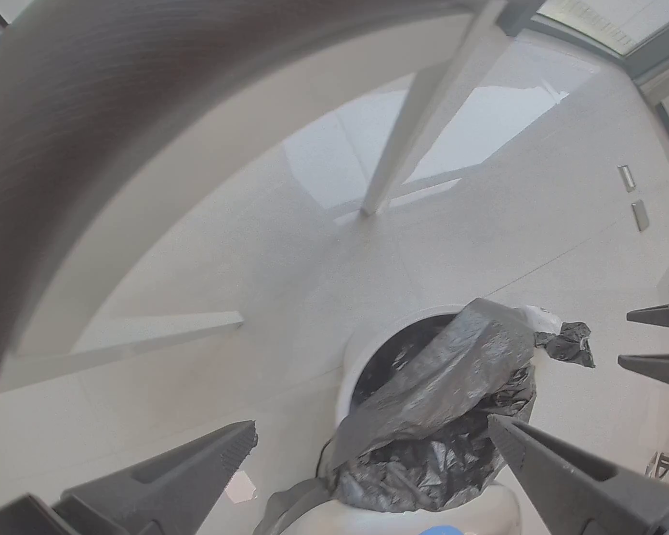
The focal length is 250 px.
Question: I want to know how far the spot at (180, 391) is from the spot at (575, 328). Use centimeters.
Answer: About 80.9 cm.

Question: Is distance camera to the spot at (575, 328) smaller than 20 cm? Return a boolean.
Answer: False

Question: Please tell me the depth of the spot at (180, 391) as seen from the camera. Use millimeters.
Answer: About 425 mm.

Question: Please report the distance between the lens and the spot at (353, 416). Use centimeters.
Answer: About 20.7 cm.

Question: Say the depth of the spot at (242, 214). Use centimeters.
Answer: About 48.4 cm.

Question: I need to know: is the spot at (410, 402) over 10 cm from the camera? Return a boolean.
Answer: True

